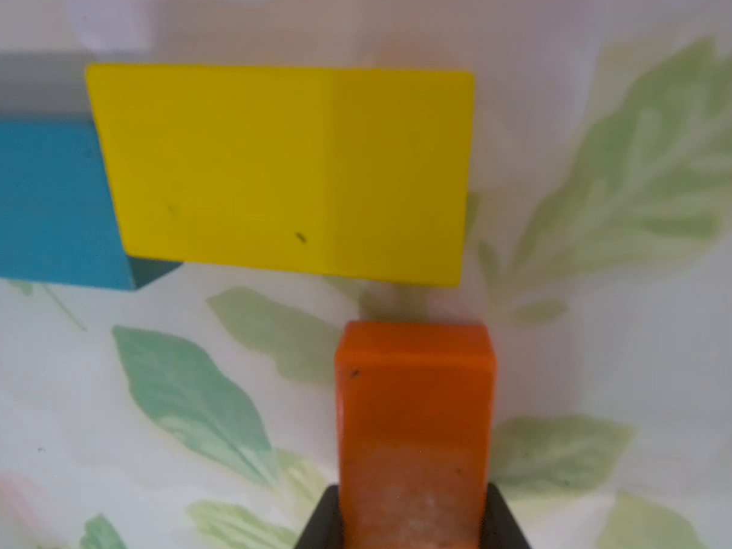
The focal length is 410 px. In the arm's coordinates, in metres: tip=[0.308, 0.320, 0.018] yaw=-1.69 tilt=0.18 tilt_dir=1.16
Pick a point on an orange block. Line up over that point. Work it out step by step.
Orange block: at (414, 421)
Where the gripper would land: (414, 490)
Offset right in the picture ≈ 0.002 m
Offset up in the picture ≈ 0.029 m
Picture right, in the arm's axes = (cos(yaw), sin(yaw)) = (cos(-1.69), sin(-1.69)) = (-0.119, -0.993)
Picture up, in the arm's axes = (-sin(yaw), cos(yaw)) = (0.993, -0.119)
Move = offset right * picture right + offset up * picture up = 0.002 * (-0.119, -0.993) + 0.029 * (0.993, -0.119) = (0.029, -0.005) m
Target = tip + move = (0.308, 0.320) + (0.029, -0.005) = (0.337, 0.315) m
Length of the move = sqrt(0.029^2 + (-0.005)^2) = 0.029 m
Lined up already (within 0.02 m)? 0.029 >= 0.02, so no
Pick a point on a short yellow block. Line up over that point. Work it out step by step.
Short yellow block: at (285, 173)
Where the gripper would land: (414, 490)
Offset right in the picture ≈ -0.019 m
Offset up in the picture ≈ 0.070 m
Picture right, in the arm's axes = (cos(yaw), sin(yaw)) = (cos(-1.69), sin(-1.69)) = (-0.119, -0.993)
Picture up, in the arm's axes = (-sin(yaw), cos(yaw)) = (0.993, -0.119)
Move = offset right * picture right + offset up * picture up = -0.019 * (-0.119, -0.993) + 0.070 * (0.993, -0.119) = (0.072, 0.011) m
Target = tip + move = (0.308, 0.320) + (0.072, 0.011) = (0.380, 0.331) m
Length of the move = sqrt(0.072^2 + 0.011^2) = 0.073 m
Lined up already (within 0.02 m)? 0.073 >= 0.02, so no
